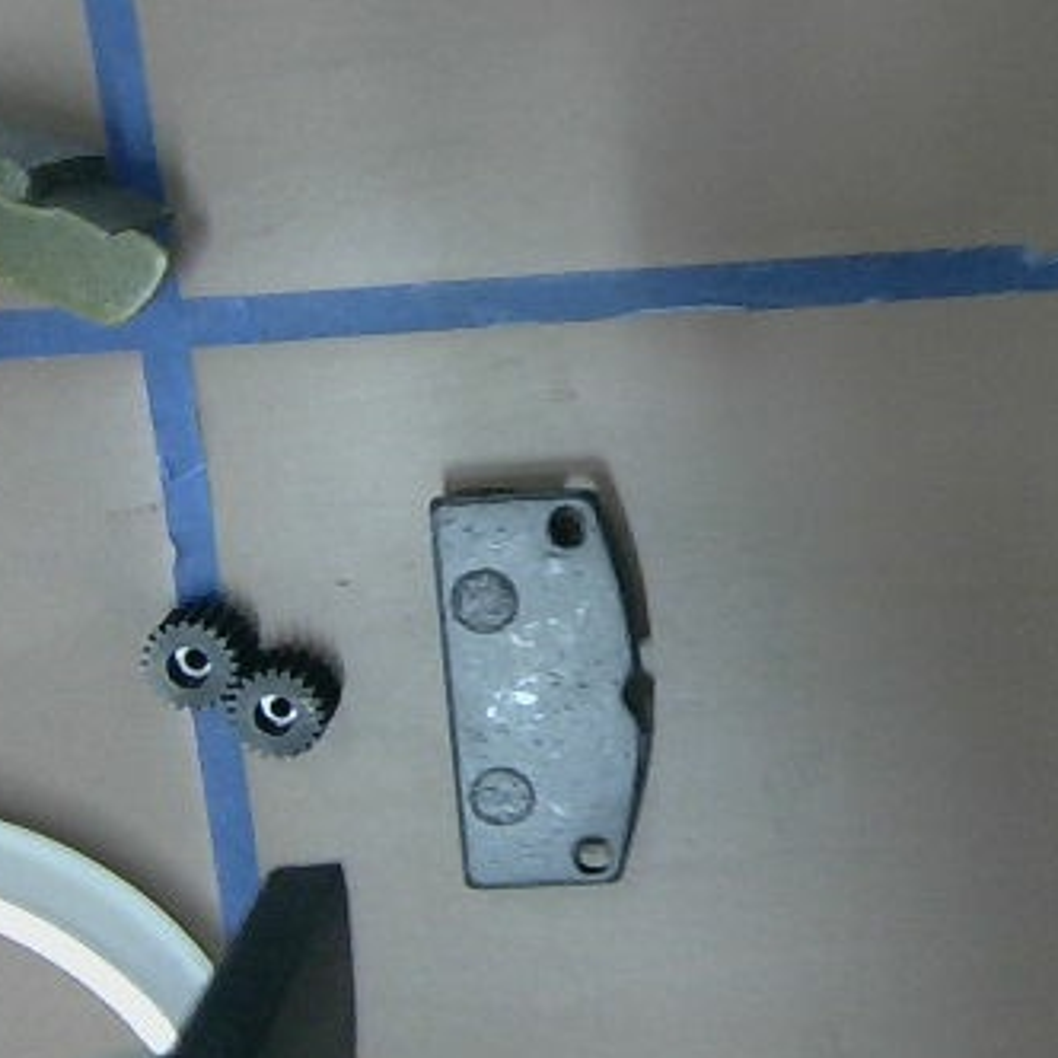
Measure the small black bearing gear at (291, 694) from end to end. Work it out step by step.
Actual size ≈ 2.3 cm
Endpoints: (242, 743), (324, 662)
Size in pixels = √((324 − 242)² + (743 − 662)²) = 115 px
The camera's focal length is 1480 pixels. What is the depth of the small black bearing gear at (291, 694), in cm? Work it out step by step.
Depth = focal length × actual size / size in pixels = 1480 × 2.3 / 115 = 29.6 cm
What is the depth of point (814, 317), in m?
0.30
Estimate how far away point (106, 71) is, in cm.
29.2
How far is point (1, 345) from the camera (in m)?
0.31
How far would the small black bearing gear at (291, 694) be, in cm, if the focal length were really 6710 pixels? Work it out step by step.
Depth = focal length × actual size / size in pixels = 6710 × 2.3 / 115 = 134.2 cm
